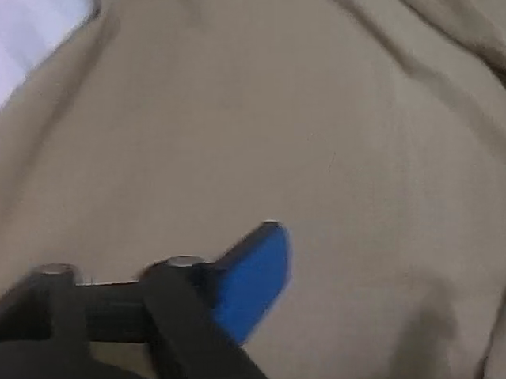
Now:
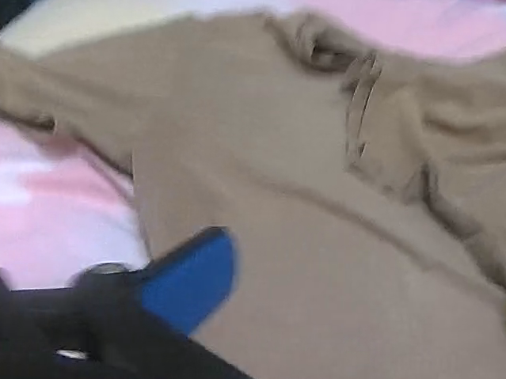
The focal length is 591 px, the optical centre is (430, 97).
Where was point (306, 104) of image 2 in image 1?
out of view
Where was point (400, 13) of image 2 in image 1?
out of view
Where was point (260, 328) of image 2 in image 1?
[213, 104]
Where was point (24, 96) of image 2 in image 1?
out of view
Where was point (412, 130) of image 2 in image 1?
out of view
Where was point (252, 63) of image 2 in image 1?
out of view
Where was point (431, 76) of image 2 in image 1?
out of view
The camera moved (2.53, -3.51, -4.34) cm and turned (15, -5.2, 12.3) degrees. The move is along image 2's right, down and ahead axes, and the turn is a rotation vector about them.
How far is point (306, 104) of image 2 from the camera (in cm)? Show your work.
Match in image 1: out of view, so can't triangulate
Depth ≈ 41.7 cm
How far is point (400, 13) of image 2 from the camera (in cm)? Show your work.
Match in image 1: out of view, so can't triangulate
Depth ≈ 63.1 cm
